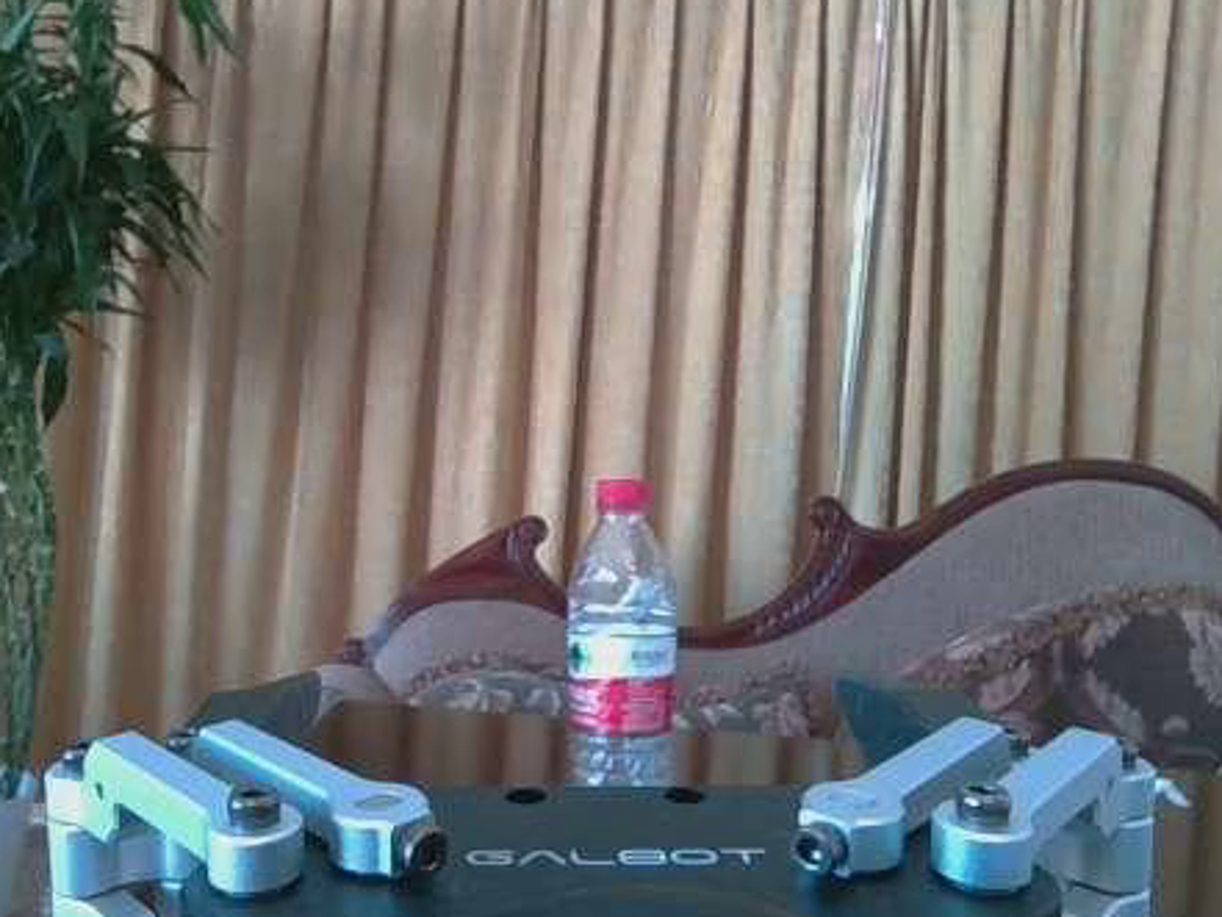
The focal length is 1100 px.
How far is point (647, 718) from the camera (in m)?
0.628
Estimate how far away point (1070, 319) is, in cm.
261.5
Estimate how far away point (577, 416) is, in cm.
263.3
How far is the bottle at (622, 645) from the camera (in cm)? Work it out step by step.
Physical size ≈ 15.3 cm
Endpoints: (622, 480), (622, 735)
Size in pixels = 735 - 480 = 255 px
Depth = focal length * physical size / size in pixels = 1100 * 15.3 / 255 = 66.0 cm
